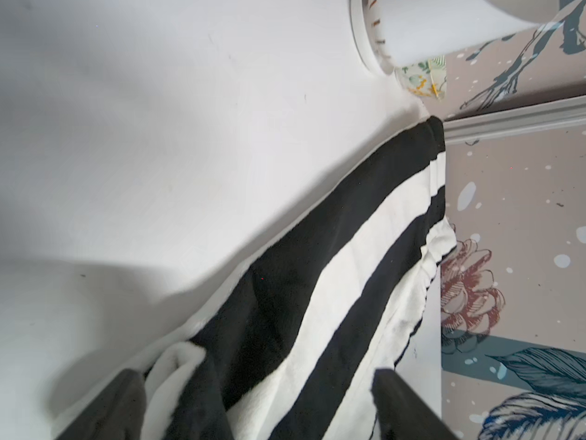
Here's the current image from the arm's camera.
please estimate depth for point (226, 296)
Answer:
0.188 meters.
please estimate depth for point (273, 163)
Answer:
0.240 meters.
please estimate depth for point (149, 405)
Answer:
0.122 meters.
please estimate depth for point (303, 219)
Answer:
0.252 meters.
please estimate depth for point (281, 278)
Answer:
0.220 meters.
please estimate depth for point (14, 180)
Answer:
0.108 meters.
